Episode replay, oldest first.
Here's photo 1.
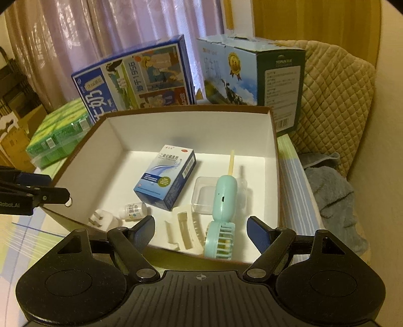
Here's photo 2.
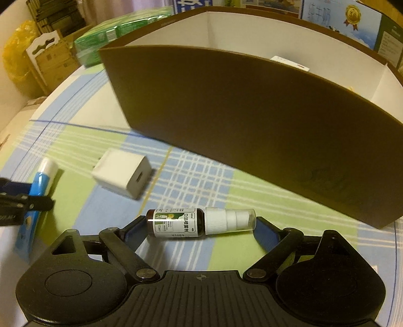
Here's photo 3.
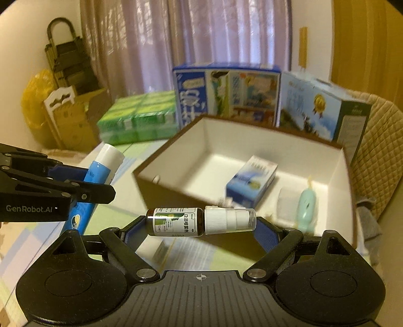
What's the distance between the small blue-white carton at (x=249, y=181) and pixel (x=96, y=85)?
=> 200.5 centimetres
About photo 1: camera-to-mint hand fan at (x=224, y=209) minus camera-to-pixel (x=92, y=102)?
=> -15.8 centimetres
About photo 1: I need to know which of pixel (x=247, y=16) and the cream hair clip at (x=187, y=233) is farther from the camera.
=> pixel (x=247, y=16)
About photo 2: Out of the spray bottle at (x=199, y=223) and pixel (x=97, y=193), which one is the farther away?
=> pixel (x=97, y=193)
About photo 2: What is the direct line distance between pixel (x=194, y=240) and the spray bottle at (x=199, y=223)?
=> 3.6 centimetres
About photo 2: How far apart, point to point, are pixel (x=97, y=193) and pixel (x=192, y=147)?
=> 11.8 centimetres
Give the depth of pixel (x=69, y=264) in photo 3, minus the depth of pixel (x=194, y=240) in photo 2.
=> -10.3 centimetres
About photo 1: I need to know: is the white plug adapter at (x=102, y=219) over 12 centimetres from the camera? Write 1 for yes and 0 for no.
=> 1
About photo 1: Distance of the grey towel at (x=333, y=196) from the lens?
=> 48.7 centimetres
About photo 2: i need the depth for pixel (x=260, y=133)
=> 13.6 centimetres
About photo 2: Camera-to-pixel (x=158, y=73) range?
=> 13.2 centimetres
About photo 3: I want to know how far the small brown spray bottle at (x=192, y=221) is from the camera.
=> 12.7 centimetres
